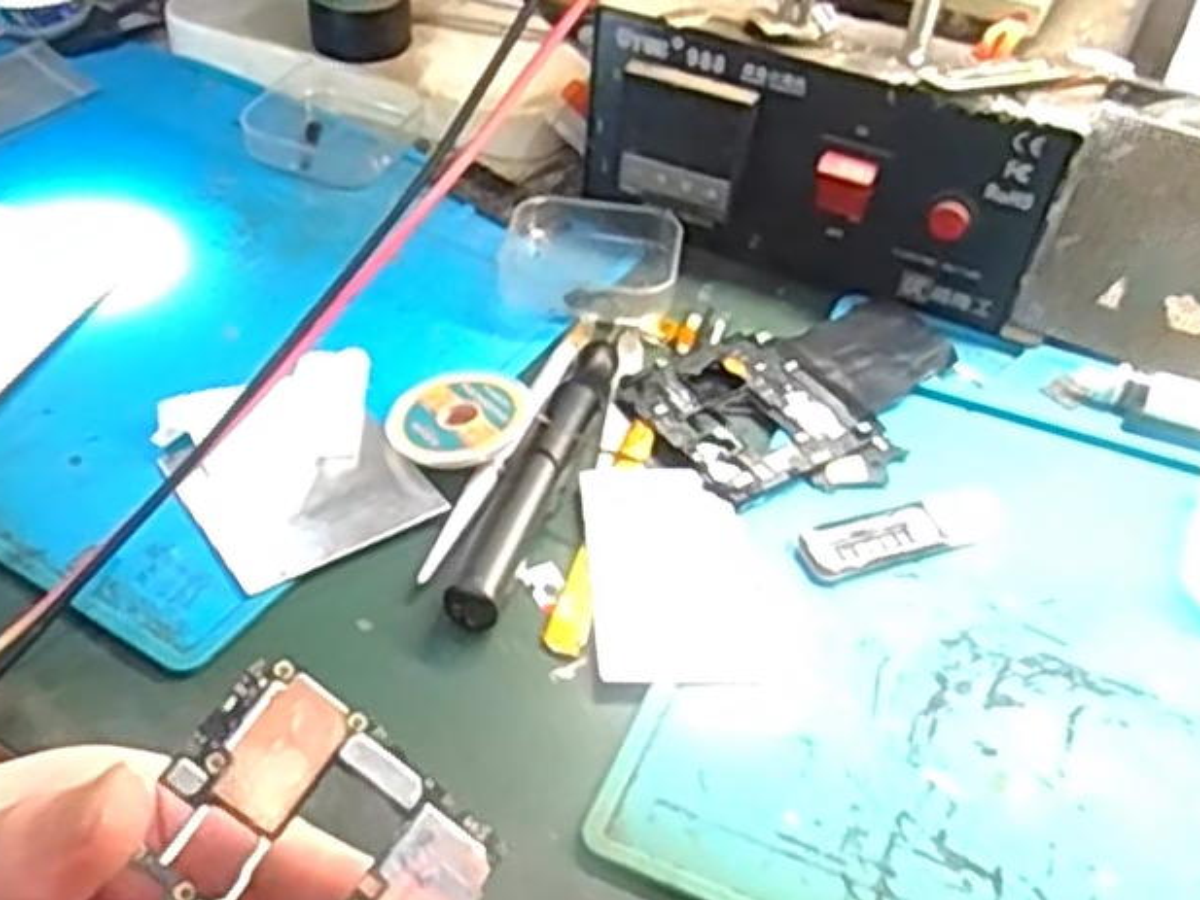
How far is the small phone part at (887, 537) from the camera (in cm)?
37.5
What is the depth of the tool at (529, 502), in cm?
38.4
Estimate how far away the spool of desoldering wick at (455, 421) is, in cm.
39.6
